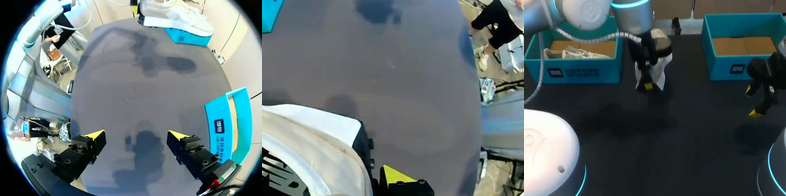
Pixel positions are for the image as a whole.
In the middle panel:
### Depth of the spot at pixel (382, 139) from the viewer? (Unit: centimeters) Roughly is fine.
Around 35 cm

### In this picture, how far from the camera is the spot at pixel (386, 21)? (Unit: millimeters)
Around 408 mm

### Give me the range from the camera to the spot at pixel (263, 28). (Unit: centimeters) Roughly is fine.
Around 27 cm

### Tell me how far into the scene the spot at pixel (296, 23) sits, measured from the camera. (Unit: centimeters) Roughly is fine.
Around 32 cm

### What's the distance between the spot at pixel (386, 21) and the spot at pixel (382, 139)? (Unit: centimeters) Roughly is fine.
Around 31 cm

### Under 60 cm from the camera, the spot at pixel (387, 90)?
Yes

